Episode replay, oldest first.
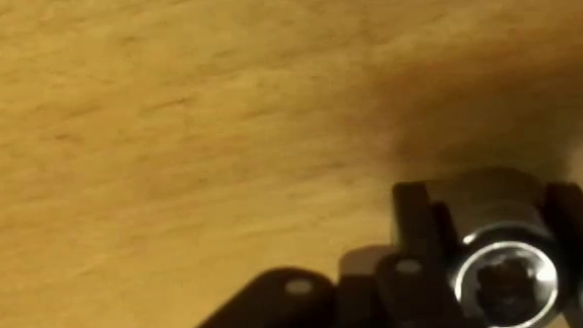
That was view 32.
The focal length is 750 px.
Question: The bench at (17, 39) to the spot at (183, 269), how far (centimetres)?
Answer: 7 cm

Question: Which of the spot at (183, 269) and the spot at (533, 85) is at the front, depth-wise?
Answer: the spot at (533, 85)

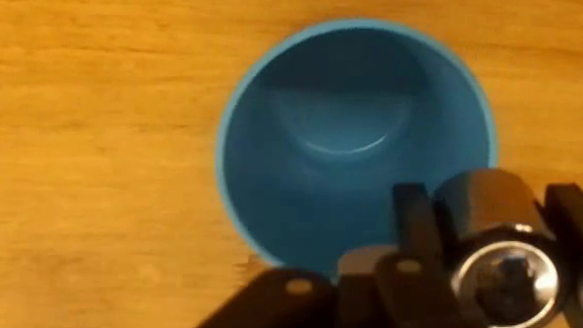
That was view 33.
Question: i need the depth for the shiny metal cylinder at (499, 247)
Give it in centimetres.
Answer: 14 cm

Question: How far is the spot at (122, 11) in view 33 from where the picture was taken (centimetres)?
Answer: 28 cm

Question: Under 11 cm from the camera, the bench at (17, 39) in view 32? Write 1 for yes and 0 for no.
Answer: 0

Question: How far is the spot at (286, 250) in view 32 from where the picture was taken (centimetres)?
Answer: 19 cm

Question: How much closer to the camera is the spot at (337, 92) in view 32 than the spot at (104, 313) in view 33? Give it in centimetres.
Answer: 15 cm

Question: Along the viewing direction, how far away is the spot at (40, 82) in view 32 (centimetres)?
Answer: 18 cm

